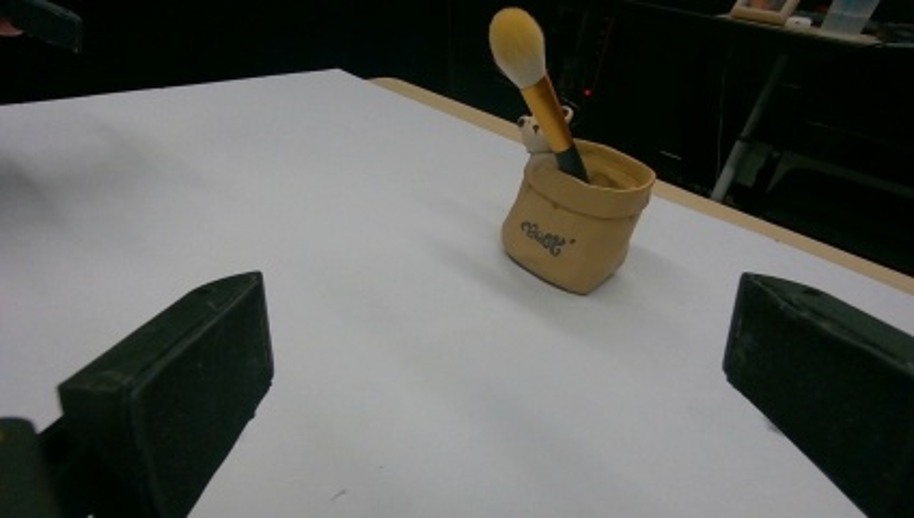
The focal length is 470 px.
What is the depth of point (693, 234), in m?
0.386
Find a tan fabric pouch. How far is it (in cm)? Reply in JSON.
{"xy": [572, 219], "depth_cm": 27.7}
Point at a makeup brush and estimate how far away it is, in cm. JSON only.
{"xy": [516, 33], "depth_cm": 20.6}
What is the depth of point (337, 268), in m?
0.300
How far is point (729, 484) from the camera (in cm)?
20.2
